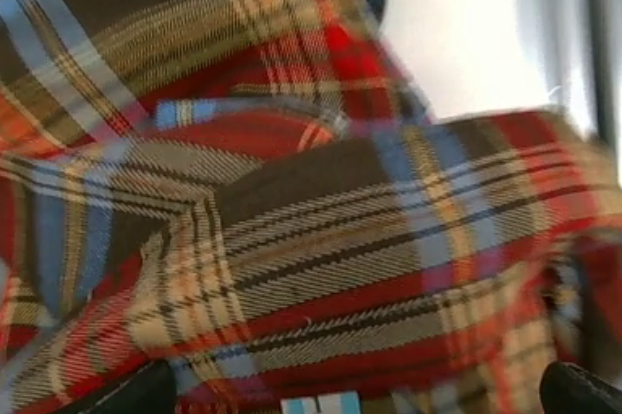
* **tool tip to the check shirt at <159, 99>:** 4 inches.
